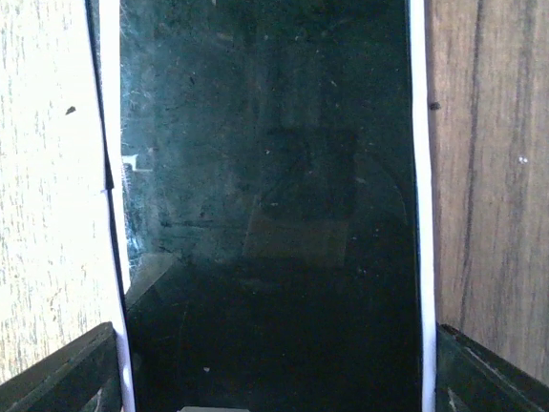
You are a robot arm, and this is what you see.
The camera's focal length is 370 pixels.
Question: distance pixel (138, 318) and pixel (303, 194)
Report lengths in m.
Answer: About 0.052 metres.

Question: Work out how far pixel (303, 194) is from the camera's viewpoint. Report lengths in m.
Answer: About 0.090 metres.

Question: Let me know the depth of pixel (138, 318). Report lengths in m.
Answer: About 0.093 metres.

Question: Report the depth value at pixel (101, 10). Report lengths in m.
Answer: About 0.091 metres.

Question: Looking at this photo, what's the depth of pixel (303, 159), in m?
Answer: About 0.090 metres.

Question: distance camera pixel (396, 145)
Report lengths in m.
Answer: About 0.090 metres.

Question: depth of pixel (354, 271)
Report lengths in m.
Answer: About 0.091 metres.

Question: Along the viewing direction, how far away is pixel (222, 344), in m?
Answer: About 0.093 metres.

